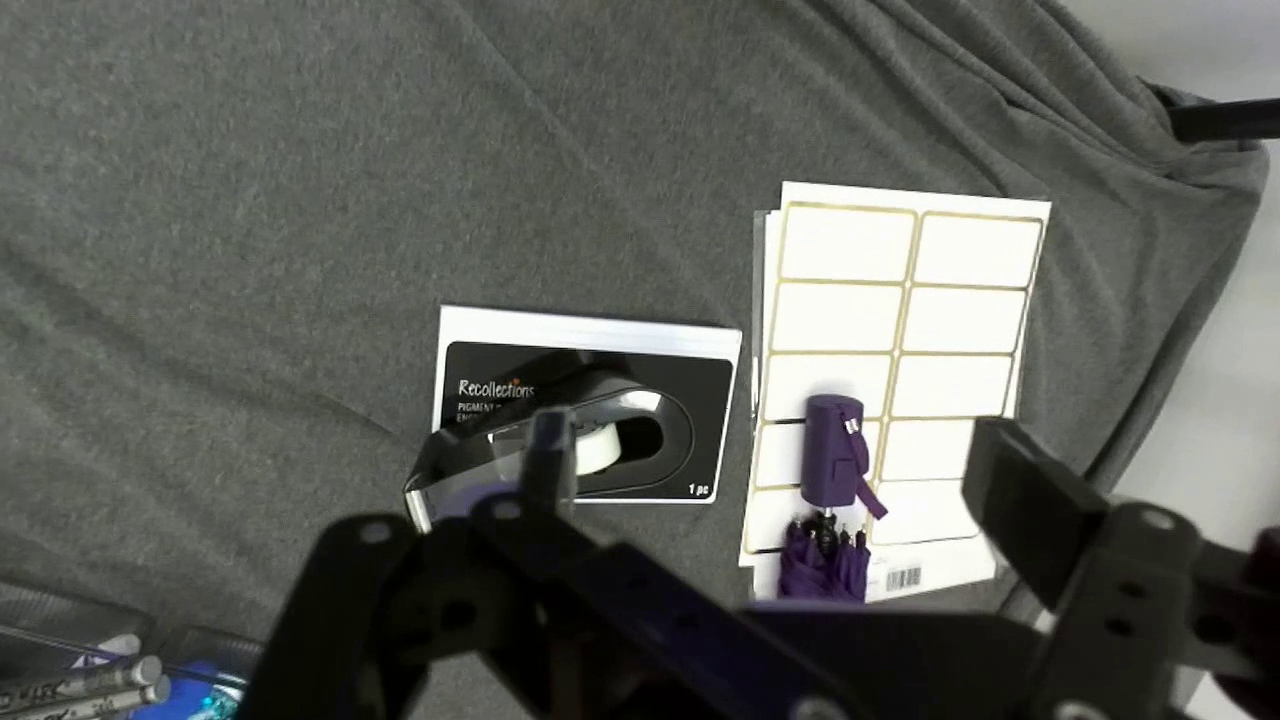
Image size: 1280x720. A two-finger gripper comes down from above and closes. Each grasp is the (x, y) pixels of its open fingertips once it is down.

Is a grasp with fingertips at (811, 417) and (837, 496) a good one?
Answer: No

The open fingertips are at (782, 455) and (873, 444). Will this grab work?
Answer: Yes

